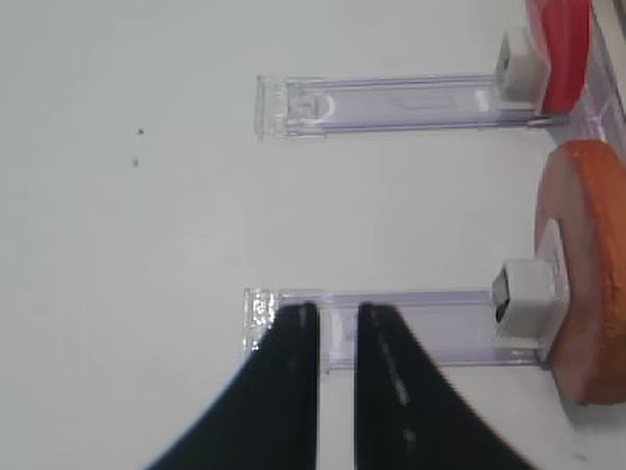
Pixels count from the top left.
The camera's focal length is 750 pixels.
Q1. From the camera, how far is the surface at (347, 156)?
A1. ~15.2 inches

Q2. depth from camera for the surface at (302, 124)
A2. ~15.7 inches

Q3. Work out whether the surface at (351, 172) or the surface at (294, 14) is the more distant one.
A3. The surface at (294, 14)

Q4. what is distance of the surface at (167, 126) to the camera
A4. ~16.0 inches

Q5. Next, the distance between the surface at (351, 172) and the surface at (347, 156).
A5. ~0.4 inches

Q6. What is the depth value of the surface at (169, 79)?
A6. ~16.7 inches

